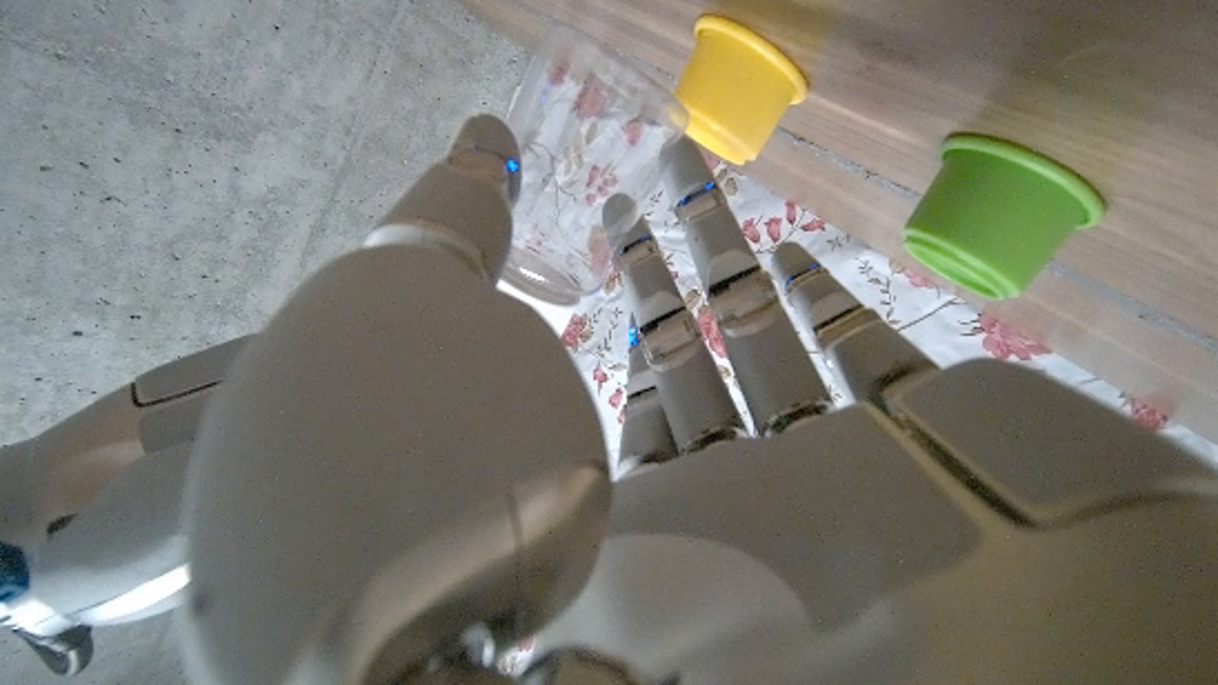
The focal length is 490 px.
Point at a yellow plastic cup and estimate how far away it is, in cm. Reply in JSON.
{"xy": [743, 81], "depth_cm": 19.1}
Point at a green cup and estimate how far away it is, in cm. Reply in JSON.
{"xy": [1005, 203], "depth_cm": 14.6}
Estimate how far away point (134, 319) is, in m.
0.64
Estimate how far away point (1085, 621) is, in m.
0.04
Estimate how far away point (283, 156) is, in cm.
66.2
